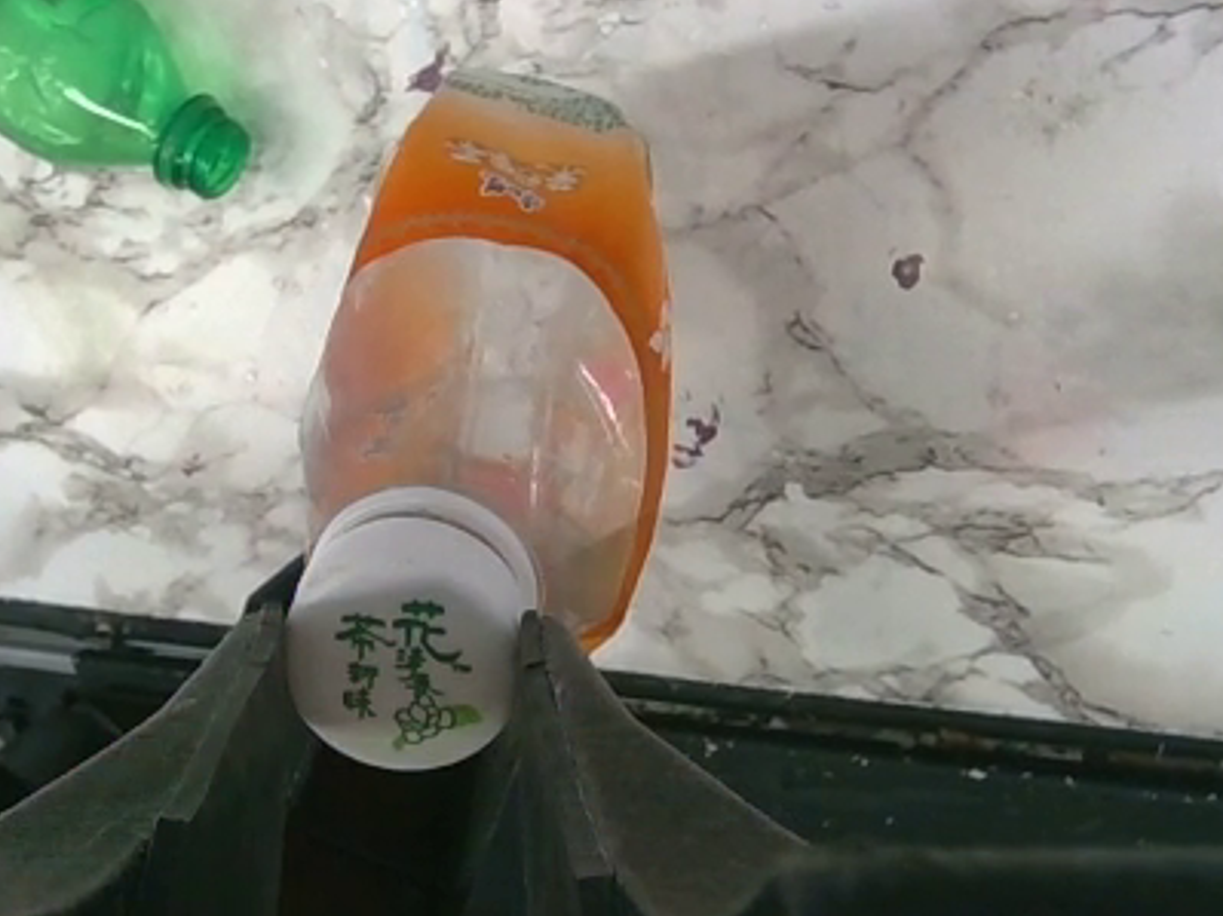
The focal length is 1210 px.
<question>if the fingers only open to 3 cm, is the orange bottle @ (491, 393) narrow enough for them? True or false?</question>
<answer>false</answer>
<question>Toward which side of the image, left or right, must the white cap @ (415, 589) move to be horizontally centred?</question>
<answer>right</answer>
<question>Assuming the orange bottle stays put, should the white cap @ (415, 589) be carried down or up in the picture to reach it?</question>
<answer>up</answer>
